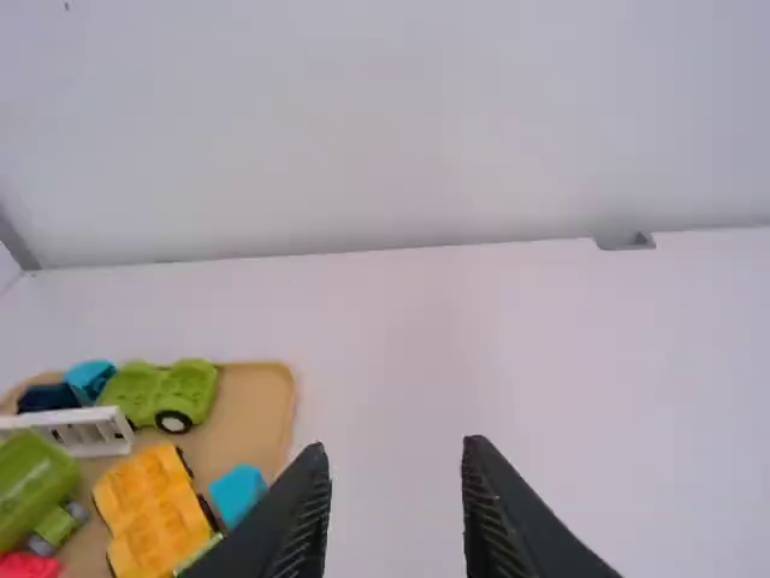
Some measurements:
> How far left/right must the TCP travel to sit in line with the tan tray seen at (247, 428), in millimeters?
122 mm left
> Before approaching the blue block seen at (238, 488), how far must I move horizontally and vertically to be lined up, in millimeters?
104 mm left / 179 mm down
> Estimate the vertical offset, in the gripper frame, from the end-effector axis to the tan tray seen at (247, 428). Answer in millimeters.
195 mm down
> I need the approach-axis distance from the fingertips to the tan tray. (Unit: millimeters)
226 mm
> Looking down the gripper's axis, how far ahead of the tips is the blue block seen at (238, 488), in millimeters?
151 mm
